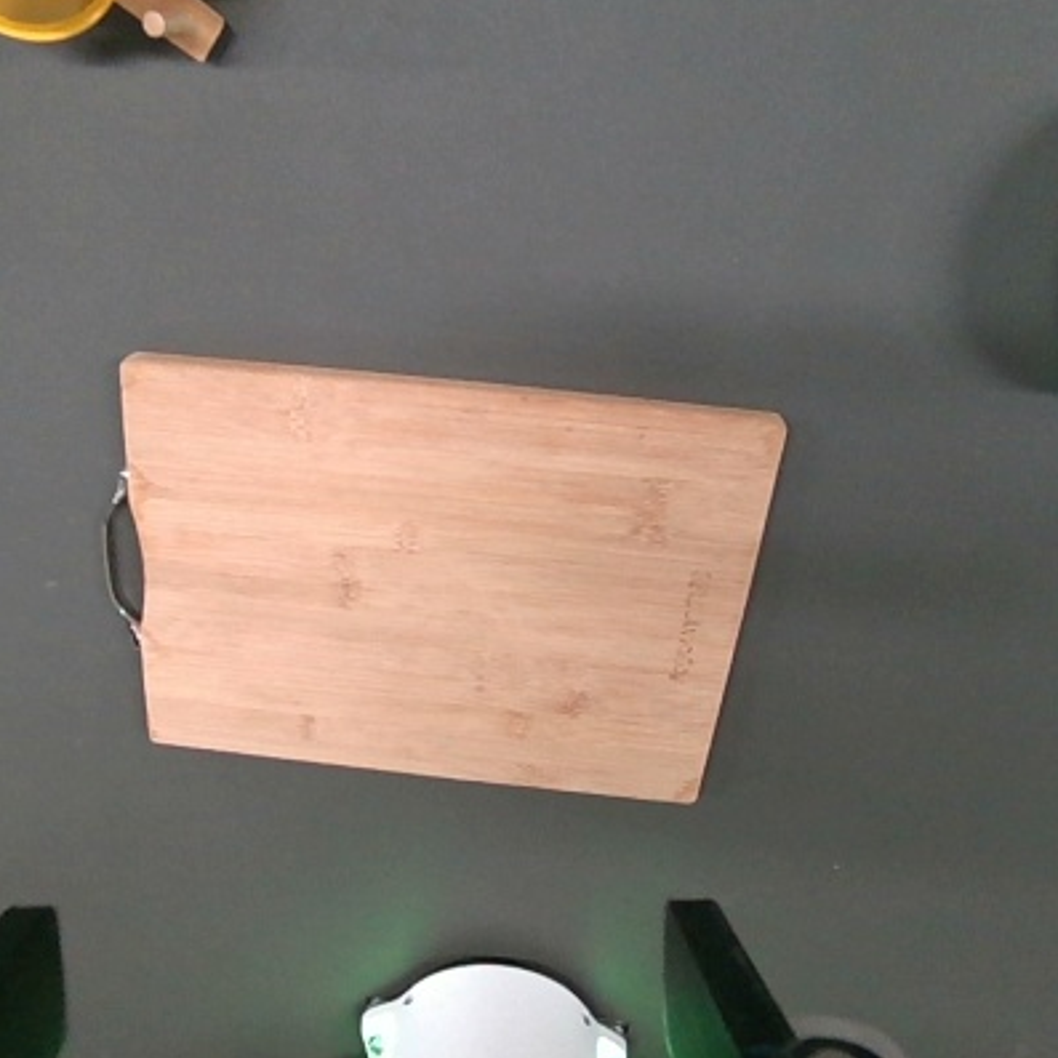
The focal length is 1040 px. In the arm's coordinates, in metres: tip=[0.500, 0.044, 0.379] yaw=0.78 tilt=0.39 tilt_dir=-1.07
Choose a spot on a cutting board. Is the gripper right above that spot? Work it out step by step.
Cutting board: pixel (414, 574)
Where the gripper would land: (491, 358)
Error right in the picture ≈ -0.040 m
Error up in the picture ≈ -0.115 m
Picture right, in the arm's axes = (cos(yaw), sin(yaw)) = (cos(0.78), sin(0.78)) = (0.711, 0.703)
Picture up, in the arm's axes = (-sin(yaw), cos(yaw)) = (-0.703, 0.711)
Move = error right × picture right + error up × picture up = -0.040 × (0.711, 0.703) + (-0.115) × (-0.703, 0.711) = (0.052, -0.110) m
Target = tip + move = (0.500, 0.044) + (0.052, -0.110) = (0.552, -0.066) m
Length of the move = √(0.052² + (-0.110)²) = 0.122 m
Lined up (within 0.02 m)? 0.122 ≥ 0.02, so no
